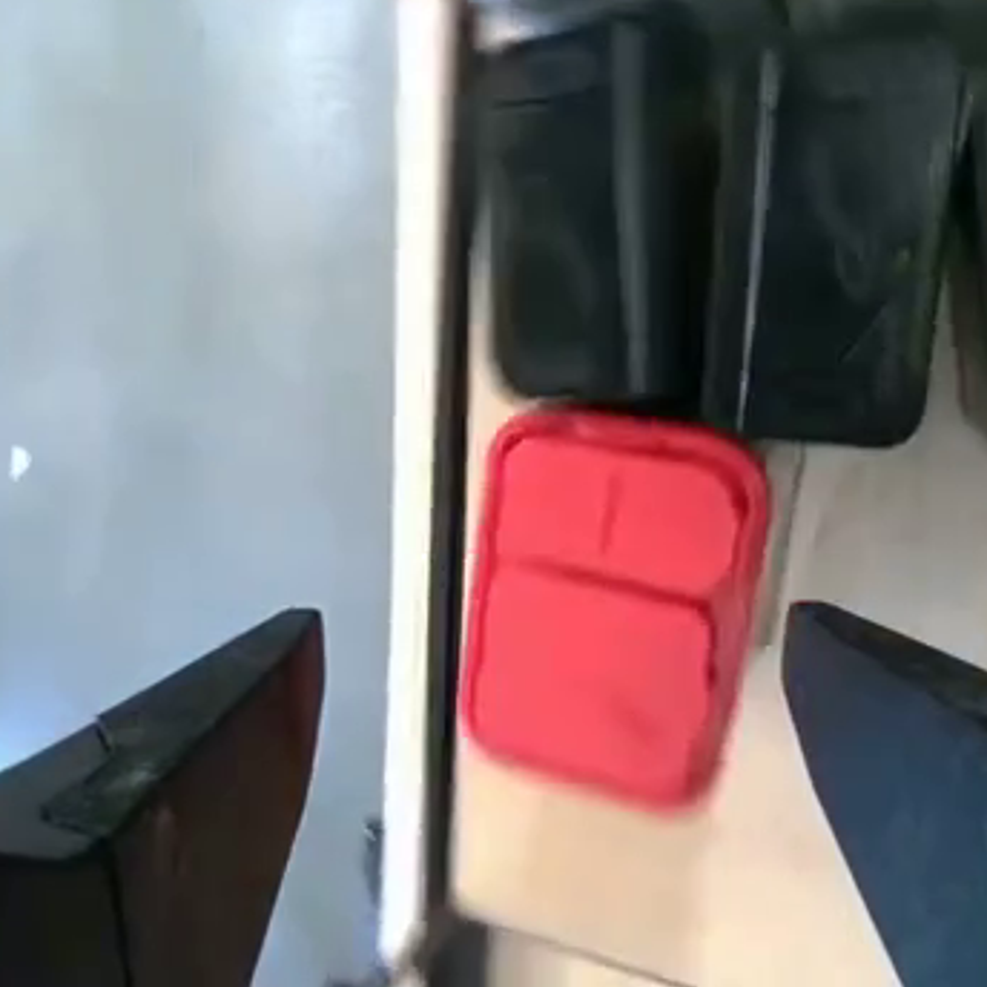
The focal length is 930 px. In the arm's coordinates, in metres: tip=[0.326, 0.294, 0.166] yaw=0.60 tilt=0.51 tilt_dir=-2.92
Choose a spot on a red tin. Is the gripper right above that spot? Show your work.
Red tin: pixel (612, 603)
Where the gripper would land: (647, 573)
Error right in the image ≈ -0.006 m
Error up in the image ≈ -0.005 m
Image right, in the arm's axes = (cos(yaw), sin(yaw)) = (cos(0.60), sin(0.60)) = (0.825, 0.565)
Image up, in the arm's axes = (-sin(yaw), cos(yaw)) = (-0.565, 0.825)
Move = error right × image right + error up × image up = -0.006 × (0.825, 0.565) + (-0.005) × (-0.565, 0.825) = (-0.002, -0.008) m
New position = tip + move = (0.326, 0.294) + (-0.002, -0.008) = (0.324, 0.286) m
Distance to move = √((-0.002)² + (-0.008)²) = 0.008 m
Lined up (within 0.02 m)? 0.008 < 0.02, so yes
